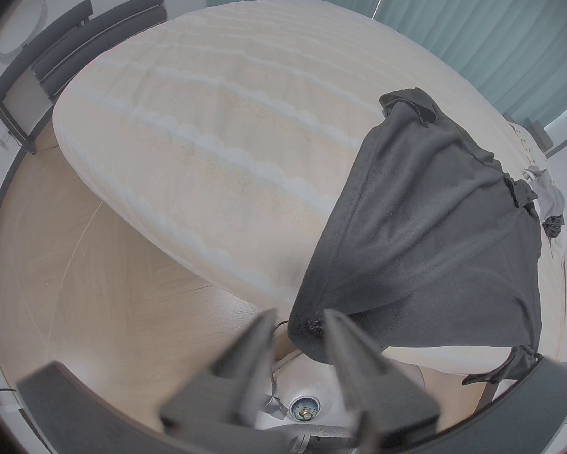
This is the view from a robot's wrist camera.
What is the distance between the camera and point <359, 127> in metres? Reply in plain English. The estimated depth of point <359, 127> from the camera is 0.159 m.
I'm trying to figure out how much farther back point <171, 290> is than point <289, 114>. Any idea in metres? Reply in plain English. Compared with point <289, 114>, point <171, 290> is farther from the lens by 0.322 m.
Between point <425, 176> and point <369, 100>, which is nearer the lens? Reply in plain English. Looking at point <369, 100> and point <425, 176>, what sits nearer the lens is point <425, 176>.
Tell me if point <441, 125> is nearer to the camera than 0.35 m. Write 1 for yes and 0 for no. 1
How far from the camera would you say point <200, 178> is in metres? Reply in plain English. The range from the camera to point <200, 178> is 0.128 m.
